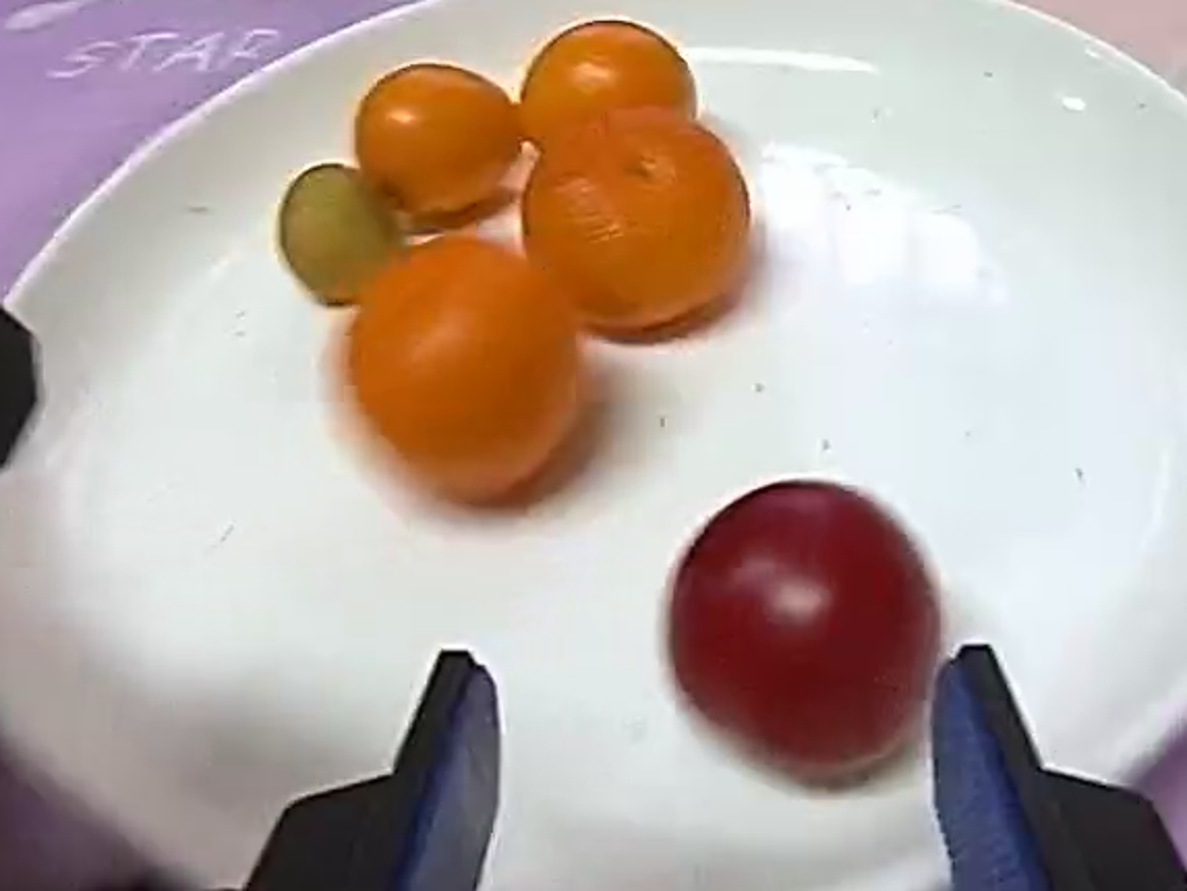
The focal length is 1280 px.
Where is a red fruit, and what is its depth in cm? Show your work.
Position in the image: (804, 604)
Edge pixels: (741, 743), (877, 505)
Span in the image = sqrt((877 - 741)^2 + (743 - 505)^2) = 274 px
Actual span ≈ 3.7 cm
Depth = focal length * actual span / span in the image = 1280 * 3.7 / 274 = 17.3 cm
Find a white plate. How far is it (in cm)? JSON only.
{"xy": [1034, 305], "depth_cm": 24.8}
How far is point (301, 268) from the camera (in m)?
0.264
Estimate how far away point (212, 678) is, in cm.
20.2
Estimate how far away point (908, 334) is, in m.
0.247
